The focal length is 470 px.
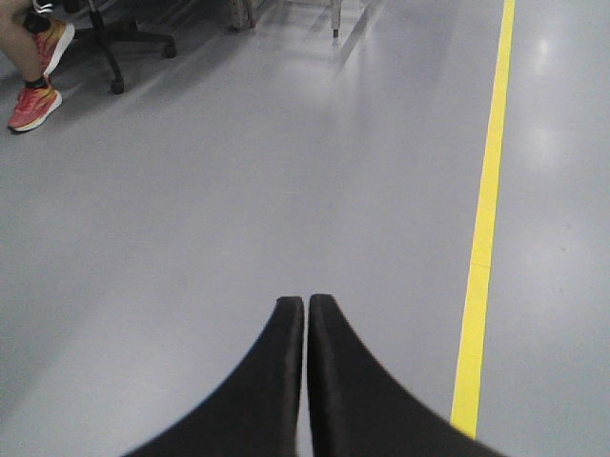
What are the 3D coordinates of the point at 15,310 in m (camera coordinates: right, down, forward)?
(-0.800, 0.273, 1.312)

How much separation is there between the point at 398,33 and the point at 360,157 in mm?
1057

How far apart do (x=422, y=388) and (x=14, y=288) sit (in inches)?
45.57

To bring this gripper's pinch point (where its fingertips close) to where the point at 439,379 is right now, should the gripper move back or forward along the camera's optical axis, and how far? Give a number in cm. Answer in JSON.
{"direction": "forward", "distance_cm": 100.4}

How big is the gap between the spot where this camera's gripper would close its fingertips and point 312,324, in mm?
20

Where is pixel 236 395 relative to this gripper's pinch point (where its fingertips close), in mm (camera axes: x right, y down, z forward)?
(-11, -1, -47)

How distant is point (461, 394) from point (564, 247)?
1.974 feet

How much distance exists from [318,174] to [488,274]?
2.154 feet

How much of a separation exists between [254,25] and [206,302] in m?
1.80

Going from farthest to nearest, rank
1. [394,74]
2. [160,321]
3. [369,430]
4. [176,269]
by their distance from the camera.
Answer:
[394,74], [176,269], [160,321], [369,430]

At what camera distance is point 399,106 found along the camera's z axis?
6.470 feet

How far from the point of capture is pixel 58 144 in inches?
73.62

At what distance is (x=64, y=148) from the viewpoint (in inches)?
72.76

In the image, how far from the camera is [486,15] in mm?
2560

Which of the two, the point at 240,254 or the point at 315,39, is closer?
the point at 240,254

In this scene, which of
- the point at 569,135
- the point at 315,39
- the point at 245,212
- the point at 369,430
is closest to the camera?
the point at 369,430

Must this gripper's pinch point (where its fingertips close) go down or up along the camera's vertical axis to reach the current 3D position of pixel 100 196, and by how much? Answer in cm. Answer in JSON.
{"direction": "up", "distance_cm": 8.6}

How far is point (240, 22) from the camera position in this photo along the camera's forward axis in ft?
8.27

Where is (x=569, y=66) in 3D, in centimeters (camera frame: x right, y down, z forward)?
(120.2, -66.7, 215.3)

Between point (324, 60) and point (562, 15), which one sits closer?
point (324, 60)

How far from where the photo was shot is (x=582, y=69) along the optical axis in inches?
83.81

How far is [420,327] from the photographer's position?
1.23 metres

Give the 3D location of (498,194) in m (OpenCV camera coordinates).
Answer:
(0.641, -0.060, 1.569)

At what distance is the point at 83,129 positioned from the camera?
1.94 metres

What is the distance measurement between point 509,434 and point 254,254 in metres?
0.80

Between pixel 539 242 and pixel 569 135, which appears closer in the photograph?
pixel 539 242

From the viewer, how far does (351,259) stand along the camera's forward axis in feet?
4.57
